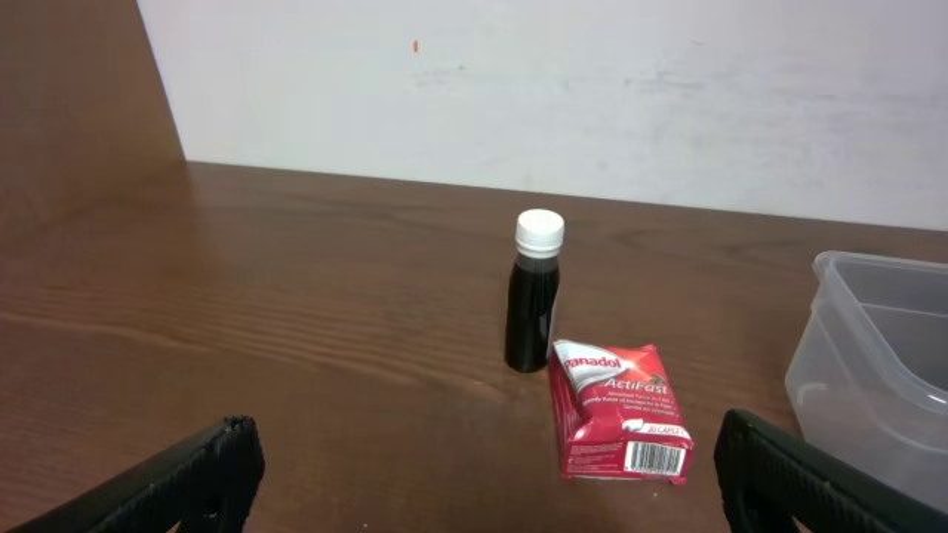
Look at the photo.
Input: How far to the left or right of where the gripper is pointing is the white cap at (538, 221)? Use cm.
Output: Looks like 4 centimeters right.
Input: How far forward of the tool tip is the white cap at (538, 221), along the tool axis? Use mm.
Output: 213 millimeters in the pointing direction.
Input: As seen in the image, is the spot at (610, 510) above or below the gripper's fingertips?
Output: In the image, the spot at (610, 510) is below the gripper's fingertips.
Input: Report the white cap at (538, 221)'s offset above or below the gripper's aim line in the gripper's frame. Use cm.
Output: Move the gripper 3 centimeters down.
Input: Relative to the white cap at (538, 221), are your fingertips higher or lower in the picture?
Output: The fingertips are lower in the picture.
